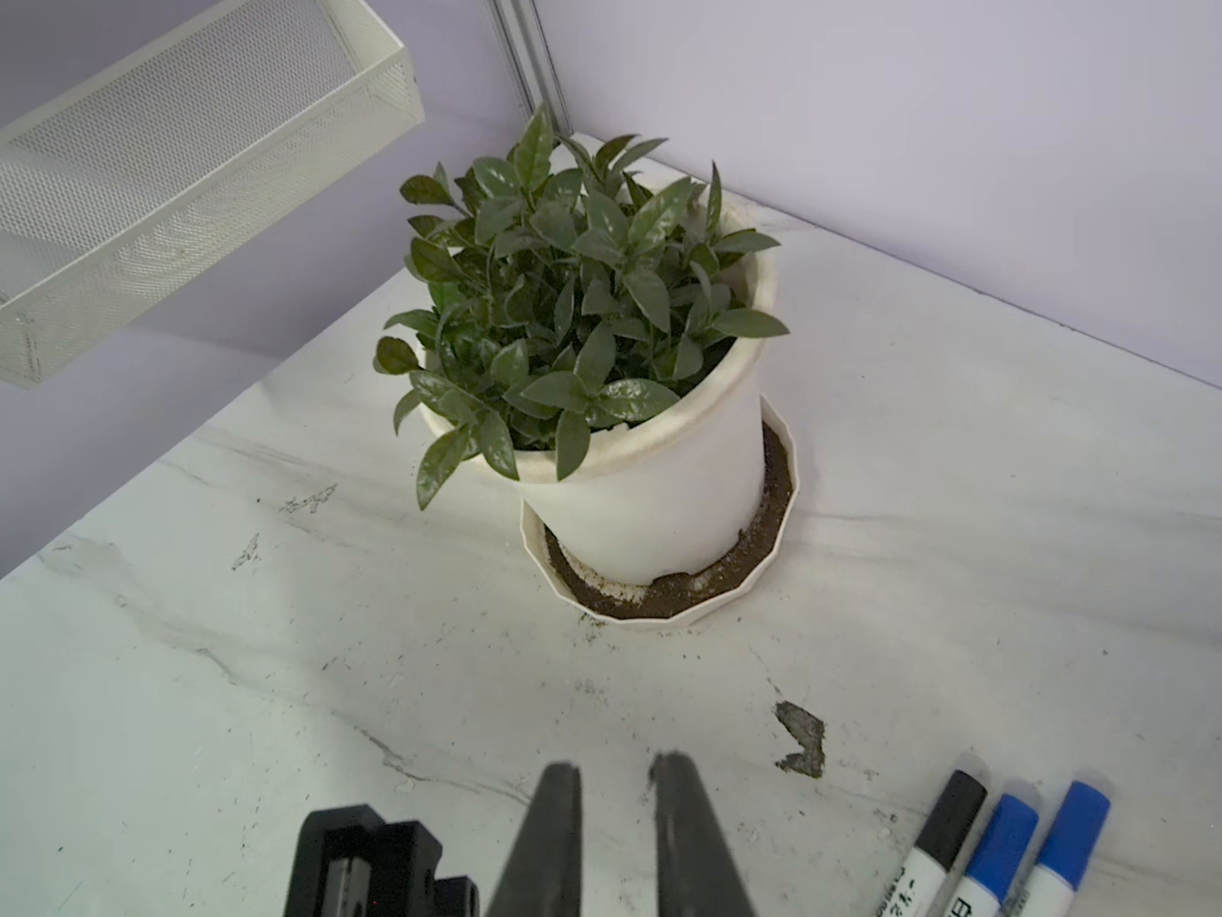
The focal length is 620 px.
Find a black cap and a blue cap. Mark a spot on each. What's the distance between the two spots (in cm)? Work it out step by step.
Black cap: at (960, 804), depth: about 24.6 cm
Blue cap: at (1081, 815), depth: about 23.3 cm
Difference in the image plane: about 3.9 cm
Depth difference = 24.6 - 23.3 = 1.3 cm
Total distance = sqrt(difference in the image plane^2 + depth difference^2) = sqrt(3.9^2 + 1.3^2) = 4.1 cm
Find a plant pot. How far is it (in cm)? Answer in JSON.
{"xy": [649, 514], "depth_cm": 26.9}
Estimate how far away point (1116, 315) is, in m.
0.337
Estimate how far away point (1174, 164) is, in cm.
27.7
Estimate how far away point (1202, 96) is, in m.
0.255
